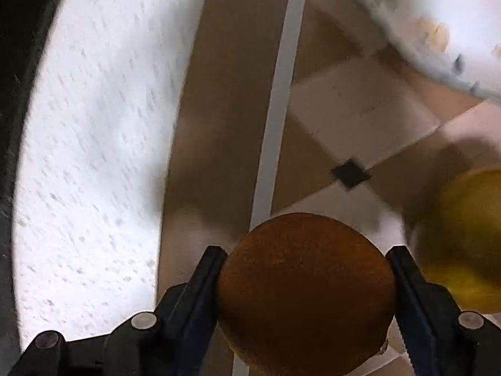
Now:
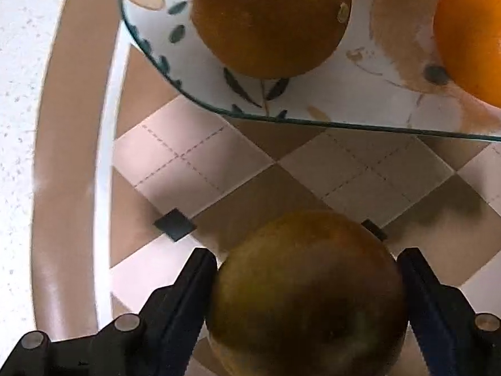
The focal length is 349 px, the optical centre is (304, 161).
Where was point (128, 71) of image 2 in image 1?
[303, 22]
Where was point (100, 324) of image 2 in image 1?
hidden
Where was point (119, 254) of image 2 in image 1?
[285, 201]
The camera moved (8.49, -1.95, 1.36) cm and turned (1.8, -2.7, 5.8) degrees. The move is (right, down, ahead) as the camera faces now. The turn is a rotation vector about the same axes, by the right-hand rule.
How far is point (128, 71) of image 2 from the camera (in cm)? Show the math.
Match in image 1: (303, 22)
Lens distortion: too large to triangulate
Estimated depth ~ 14.6 cm
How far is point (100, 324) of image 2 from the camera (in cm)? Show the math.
Match in image 1: hidden, so can't triangulate
Estimated depth ~ 13.4 cm
